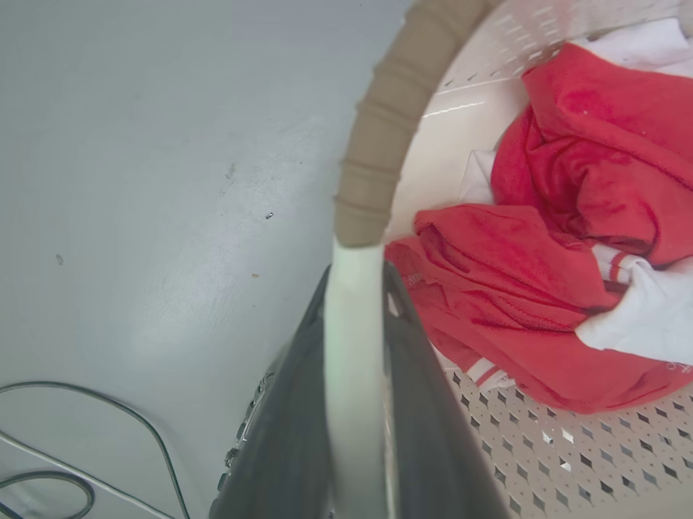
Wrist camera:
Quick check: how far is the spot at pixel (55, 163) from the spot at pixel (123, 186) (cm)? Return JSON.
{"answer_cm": 8.9}
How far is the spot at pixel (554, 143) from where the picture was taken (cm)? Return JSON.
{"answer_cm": 19.6}
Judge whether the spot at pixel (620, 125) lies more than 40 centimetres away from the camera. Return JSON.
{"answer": false}
